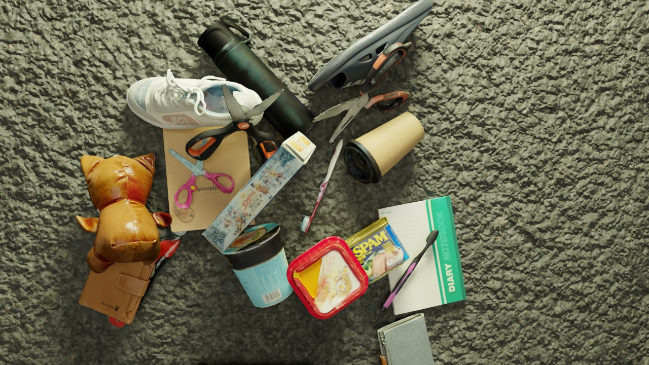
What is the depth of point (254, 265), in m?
0.763
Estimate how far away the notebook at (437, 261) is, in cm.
90.3
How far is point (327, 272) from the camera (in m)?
0.761
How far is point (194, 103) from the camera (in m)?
0.718
